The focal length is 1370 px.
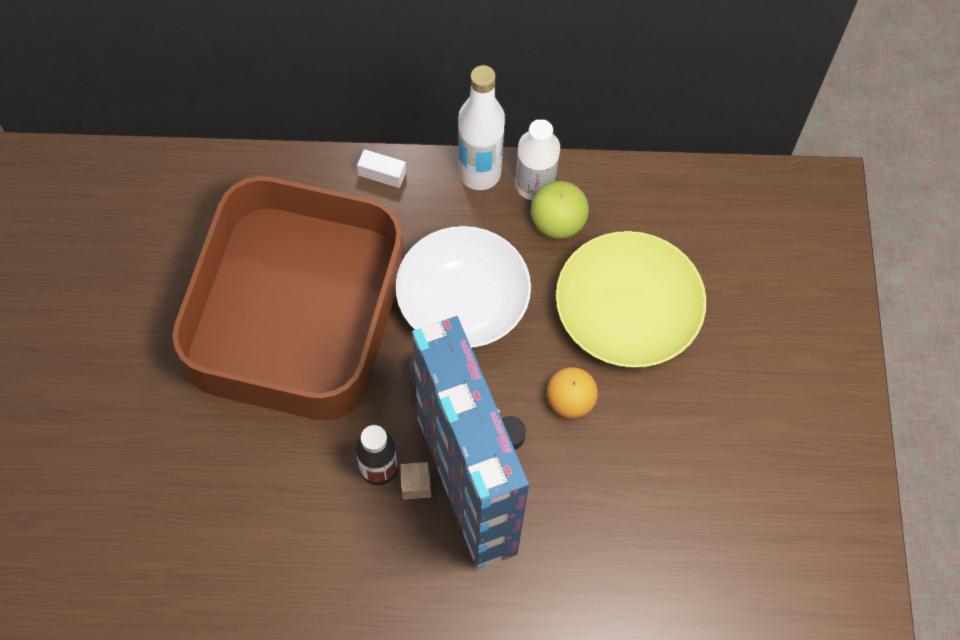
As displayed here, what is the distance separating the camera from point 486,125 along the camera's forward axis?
175.6 cm

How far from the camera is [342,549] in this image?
5.510 ft

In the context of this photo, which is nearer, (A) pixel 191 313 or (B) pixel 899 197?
(A) pixel 191 313

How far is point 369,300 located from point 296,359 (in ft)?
0.41

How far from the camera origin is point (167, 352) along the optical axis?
1.78 metres

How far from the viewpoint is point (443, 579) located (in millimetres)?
1666

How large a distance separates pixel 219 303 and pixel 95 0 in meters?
0.57

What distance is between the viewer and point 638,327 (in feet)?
5.93

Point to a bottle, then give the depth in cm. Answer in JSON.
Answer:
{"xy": [536, 159], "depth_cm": 179.6}

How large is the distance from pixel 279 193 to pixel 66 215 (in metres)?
0.30

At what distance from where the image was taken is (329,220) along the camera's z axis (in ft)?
6.12

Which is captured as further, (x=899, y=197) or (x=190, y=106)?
(x=899, y=197)

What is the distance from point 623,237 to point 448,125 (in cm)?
62.7

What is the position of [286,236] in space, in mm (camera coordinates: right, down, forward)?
(-262, -113, 1854)

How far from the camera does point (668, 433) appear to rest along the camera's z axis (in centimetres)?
175.0

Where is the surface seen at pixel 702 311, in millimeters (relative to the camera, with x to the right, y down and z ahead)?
(288, -11, 1768)

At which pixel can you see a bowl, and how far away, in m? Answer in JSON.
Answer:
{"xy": [464, 283], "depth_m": 1.829}

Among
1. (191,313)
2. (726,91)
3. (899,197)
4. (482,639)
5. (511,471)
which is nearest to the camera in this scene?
(511,471)

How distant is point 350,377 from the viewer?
1.77m
